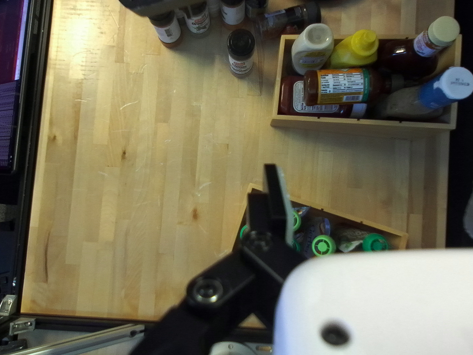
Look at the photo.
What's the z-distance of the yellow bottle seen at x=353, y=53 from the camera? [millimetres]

About 511 millimetres

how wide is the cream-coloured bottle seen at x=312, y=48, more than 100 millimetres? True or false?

False

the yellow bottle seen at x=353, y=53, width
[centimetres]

About 4.6 centimetres

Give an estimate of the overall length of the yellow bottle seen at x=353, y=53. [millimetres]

About 67 millimetres

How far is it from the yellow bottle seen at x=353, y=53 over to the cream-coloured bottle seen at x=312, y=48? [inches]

About 2.5 inches

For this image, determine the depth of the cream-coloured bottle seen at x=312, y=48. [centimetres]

About 50.5 centimetres

